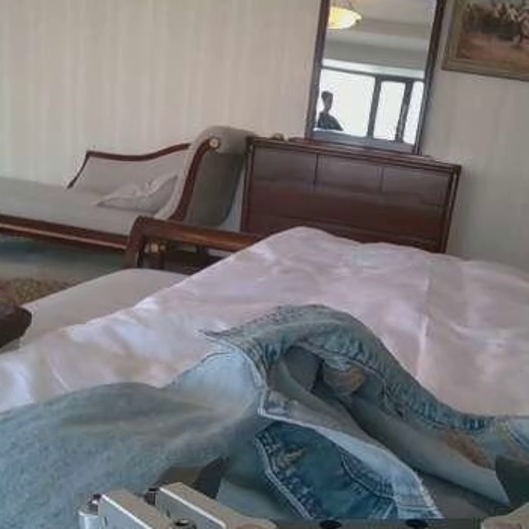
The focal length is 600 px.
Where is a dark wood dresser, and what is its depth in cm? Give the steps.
Pixel: (362, 195)
Endpoints: (246, 184), (452, 203)
Apparent size = sqrt((452 - 246)^2 + (203 - 184)^2) = 207 px
Actual size ≈ 112.1 cm
Depth = focal length * actual size / apparent size = 600 * 112.1 / 207 = 324.9 cm
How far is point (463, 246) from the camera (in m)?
3.665
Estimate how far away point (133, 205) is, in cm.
319.5
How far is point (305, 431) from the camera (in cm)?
43.3
